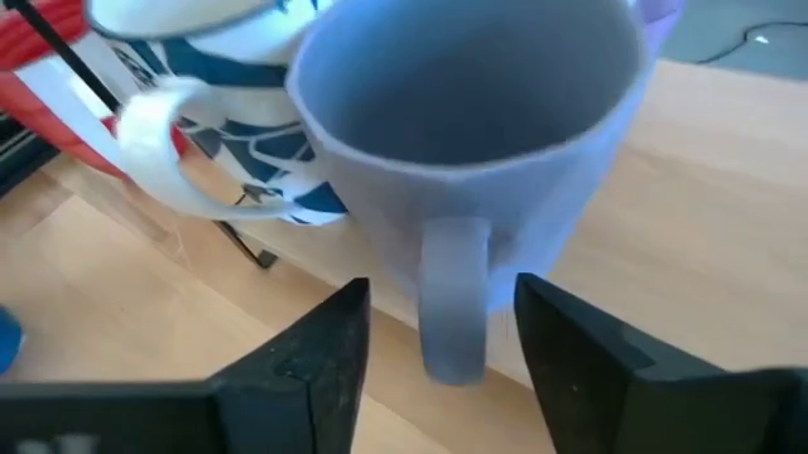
Operator: The lavender mug at x=467, y=98 stays put; if you carried the blue mug at x=203, y=49 there, would you move it right or left across the image?
Robot: right
Operator: is the white handle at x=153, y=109 too far away for the fingertips if they can only reach 15 cm? (yes/no)
Robot: no
